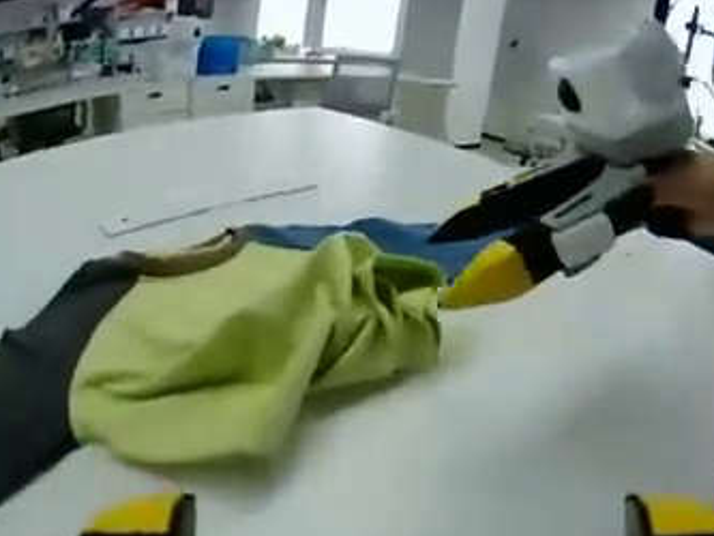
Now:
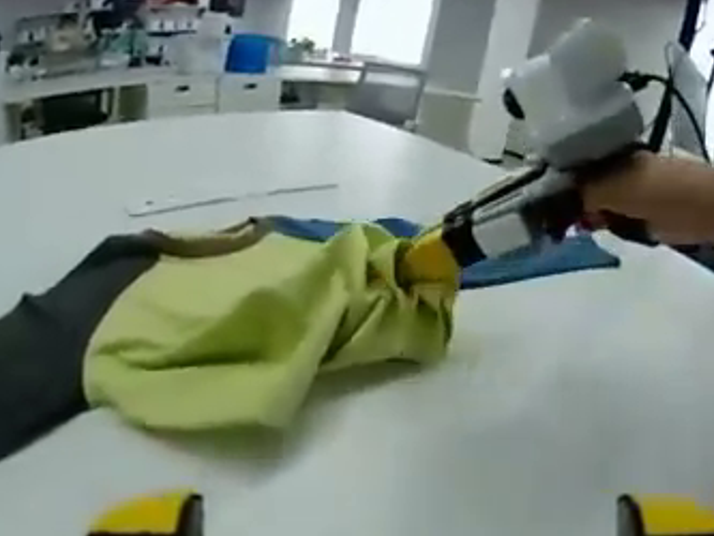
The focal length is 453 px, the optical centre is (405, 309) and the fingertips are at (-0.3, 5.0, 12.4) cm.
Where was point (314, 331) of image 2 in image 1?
[301, 350]
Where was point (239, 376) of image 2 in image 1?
[226, 401]
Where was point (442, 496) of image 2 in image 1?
[441, 510]
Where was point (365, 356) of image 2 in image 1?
[355, 376]
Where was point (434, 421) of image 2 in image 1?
[428, 433]
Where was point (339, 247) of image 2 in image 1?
[322, 259]
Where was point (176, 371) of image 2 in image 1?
[163, 401]
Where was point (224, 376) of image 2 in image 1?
[211, 402]
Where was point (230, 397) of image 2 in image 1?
[219, 425]
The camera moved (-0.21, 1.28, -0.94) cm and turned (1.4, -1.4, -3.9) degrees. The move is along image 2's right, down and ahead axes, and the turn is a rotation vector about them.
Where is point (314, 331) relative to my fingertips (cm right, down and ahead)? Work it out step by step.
Same point in image 1: (301, 350)
Lens distortion: small
Without the rotation = (301, 350) rotated by (-1.4, 1.4, 3.9) degrees = (309, 354)
Disparity in y = 354 - 331 = 23 px
Pixels from centre = 354 - 309 = 45 px
Depth = (focal length · move down - pixels from centre · move ahead) / disparity = (453 · 1.28 - 45 · (-0.94)) / 23 = (579.84 - (-42.3)) / 23 = 622.14 / 23 = 27.0 cm
Right of the camera = (x - centre x) · depth / focal length = (314 - 405) · 27.0 / 453 = -5.4 cm
Down from the camera = (y - centre y) · depth / focal length = (331 - 309) · 27.0 / 453 = 1.3 cm
From the fingertips = (right, down, depth) - fingertips = (-5.4, 1.3, 27.0) - (-0.3, 5.0, 12.4) = (-5.1, -3.7, 14.6) cm
Between the fingers? no
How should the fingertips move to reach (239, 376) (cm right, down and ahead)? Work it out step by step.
Same point in image 1: (226, 401)
Lens distortion: too large to triangulate
Depth by eye ≈ 25.3 cm
Right of the camera ≈ -9.8 cm
Down from the camera ≈ 4.0 cm
From the fingertips = (right, down, depth) - fingertips = (-9.8, 4.0, 25.3) - (-0.3, 5.0, 12.4) = (-9.5, -1.0, 12.9) cm
Between the fingers? no
